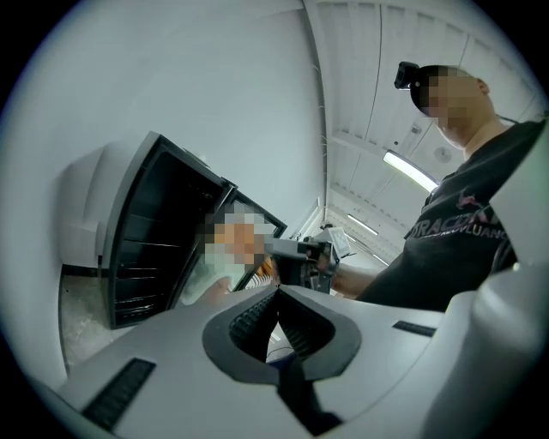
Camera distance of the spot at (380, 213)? approx. 278.6cm
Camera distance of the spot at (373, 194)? approx. 251.8cm
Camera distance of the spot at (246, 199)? approx. 56.2cm
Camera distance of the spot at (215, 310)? approx. 6.2cm
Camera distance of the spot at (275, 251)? approx. 22.0cm
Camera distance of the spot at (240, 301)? approx. 7.6cm
